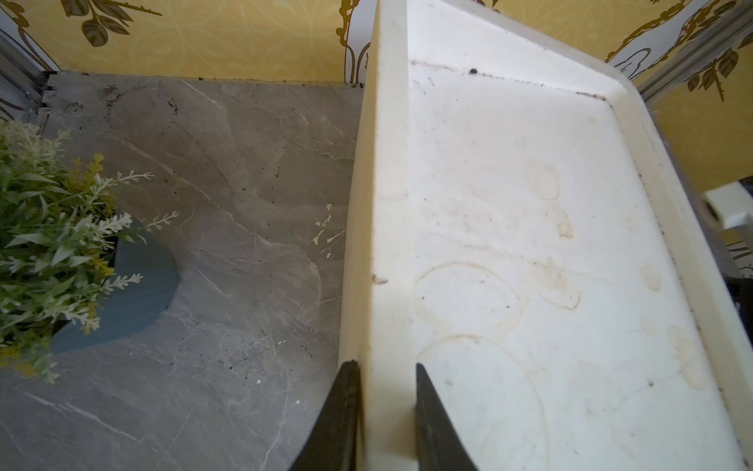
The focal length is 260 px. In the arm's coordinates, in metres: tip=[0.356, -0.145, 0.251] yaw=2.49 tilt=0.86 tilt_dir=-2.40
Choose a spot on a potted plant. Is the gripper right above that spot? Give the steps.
Potted plant: at (66, 231)
Where the gripper would land: (376, 378)
Error right in the image ≈ -0.177 m
Error up in the image ≈ 0.071 m
Image right, in the arm's axes = (cos(yaw), sin(yaw)) = (cos(2.49), sin(2.49)) = (-0.795, 0.606)
Image up, in the arm's axes = (-sin(yaw), cos(yaw)) = (-0.606, -0.795)
Move = error right × image right + error up × image up = -0.177 × (-0.795, 0.606) + 0.071 × (-0.606, -0.795) = (0.098, -0.164) m
Target = tip + move = (0.356, -0.145) + (0.098, -0.164) = (0.454, -0.309) m
Distance to move = √(0.098² + (-0.164)²) = 0.191 m
Lined up (within 0.02 m)? 0.191 ≥ 0.02, so no
